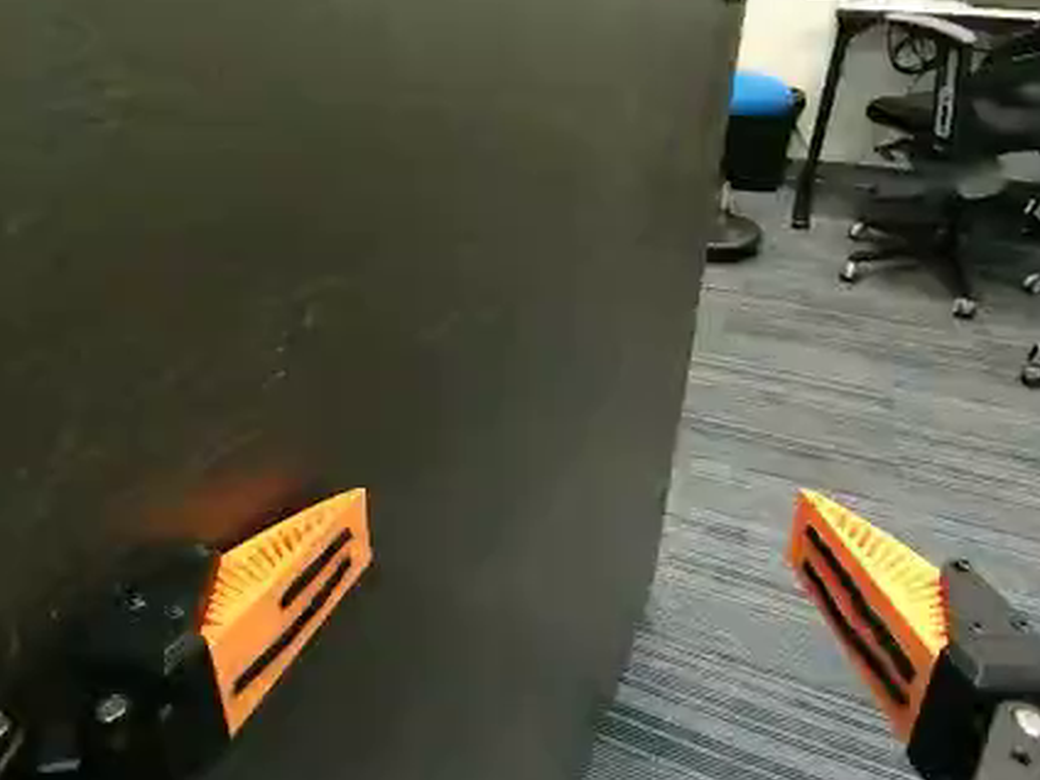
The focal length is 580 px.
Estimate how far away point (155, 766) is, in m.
0.095
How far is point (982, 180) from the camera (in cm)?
181.9
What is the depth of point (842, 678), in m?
0.972
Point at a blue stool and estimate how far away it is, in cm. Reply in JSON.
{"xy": [764, 106], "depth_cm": 180.5}
